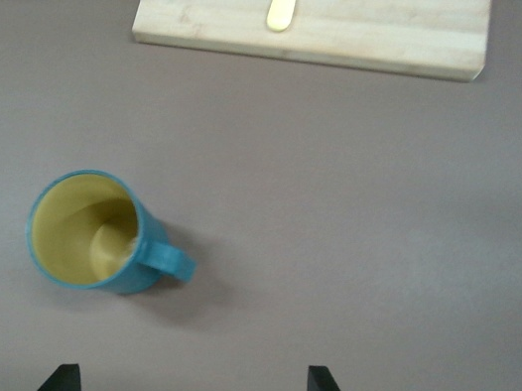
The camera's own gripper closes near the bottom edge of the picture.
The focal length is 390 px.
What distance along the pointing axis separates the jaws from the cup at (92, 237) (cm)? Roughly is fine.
19 cm or so.
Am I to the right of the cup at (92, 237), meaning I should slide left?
Yes
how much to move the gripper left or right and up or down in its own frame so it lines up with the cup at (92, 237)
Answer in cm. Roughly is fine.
The gripper should go 10 cm to the left and 5 cm up.
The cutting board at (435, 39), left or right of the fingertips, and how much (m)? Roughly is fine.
0.21 m to the right, approximately.
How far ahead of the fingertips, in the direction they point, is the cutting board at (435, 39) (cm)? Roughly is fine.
The cutting board at (435, 39) is 20 cm ahead.
